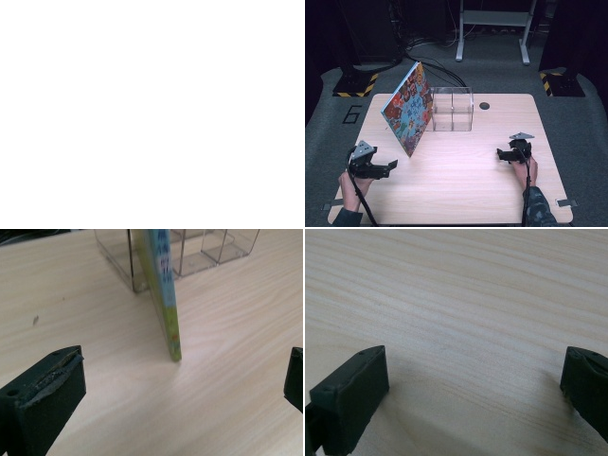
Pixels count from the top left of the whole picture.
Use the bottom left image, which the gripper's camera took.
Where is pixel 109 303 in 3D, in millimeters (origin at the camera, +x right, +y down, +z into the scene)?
(-58, -54, 290)

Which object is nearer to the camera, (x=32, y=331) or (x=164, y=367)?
(x=164, y=367)

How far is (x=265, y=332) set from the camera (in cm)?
25.4

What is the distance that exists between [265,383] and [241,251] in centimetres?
26.3

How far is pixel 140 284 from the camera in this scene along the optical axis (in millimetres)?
300

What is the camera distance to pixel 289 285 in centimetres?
31.4

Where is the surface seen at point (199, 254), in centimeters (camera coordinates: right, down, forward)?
(8.6, -15.9, 36.3)

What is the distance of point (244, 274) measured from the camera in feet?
1.081

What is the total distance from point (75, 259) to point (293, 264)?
1.254ft

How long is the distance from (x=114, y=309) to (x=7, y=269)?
20.0cm

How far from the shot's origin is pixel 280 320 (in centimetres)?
26.7

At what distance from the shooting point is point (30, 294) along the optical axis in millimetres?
303

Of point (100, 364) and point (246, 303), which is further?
point (246, 303)

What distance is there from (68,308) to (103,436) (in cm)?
17.6

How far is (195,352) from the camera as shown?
0.237 meters

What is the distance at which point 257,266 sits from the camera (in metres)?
0.345

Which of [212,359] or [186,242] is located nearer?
[212,359]

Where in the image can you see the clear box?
[192,257]
